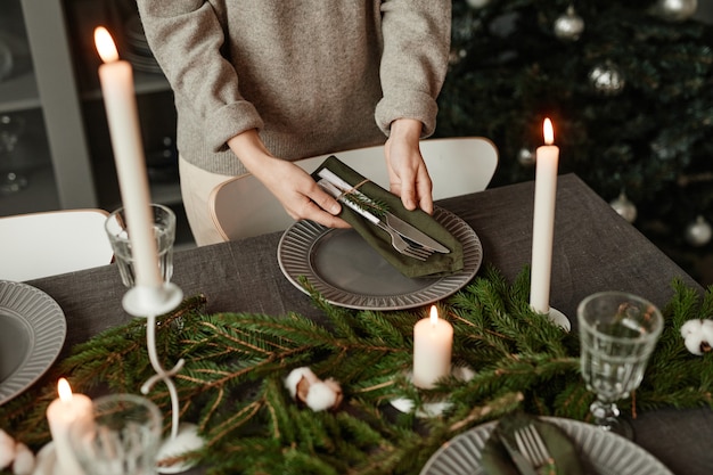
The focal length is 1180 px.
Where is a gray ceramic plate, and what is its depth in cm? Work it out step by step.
Position in the image: (367, 267)
Opposite edges: (278, 260), (476, 271)
Size in pixels = √((476 − 278)² + (271 − 260)²) = 198 px
Physical size ≈ 24.4 cm
Depth = focal length × physical size ÷ size in pixels = 1180 × 24.4 ÷ 198 = 145.4 cm
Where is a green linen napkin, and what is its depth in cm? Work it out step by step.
Position in the image: (410, 216)
Opposite edges: (320, 165), (456, 271)
Size in pixels = √((456 − 320)² + (271 − 165)²) = 172 px
Physical size ≈ 21.3 cm
Depth = focal length × physical size ÷ size in pixels = 1180 × 21.3 ÷ 172 = 146.1 cm
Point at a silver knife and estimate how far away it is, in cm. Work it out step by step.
Position in the image: (390, 218)
Opposite edges: (319, 171), (448, 253)
Size in pixels = √((448 − 319)² + (253 − 171)²) = 153 px
Physical size ≈ 19.1 cm
Depth = focal length × physical size ÷ size in pixels = 1180 × 19.1 ÷ 153 = 147.3 cm
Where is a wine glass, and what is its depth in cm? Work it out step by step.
Position in the image: (615, 351)
Opposite edges: (608, 430), (621, 292)
Size in pixels = √((621 − 608)² + (430 − 292)²) = 139 px
Physical size ≈ 13.9 cm
Depth = focal length × physical size ÷ size in pixels = 1180 × 13.9 ÷ 139 = 118.0 cm
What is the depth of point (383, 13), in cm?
176.6
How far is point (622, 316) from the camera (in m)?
1.205
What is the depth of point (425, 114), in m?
1.640
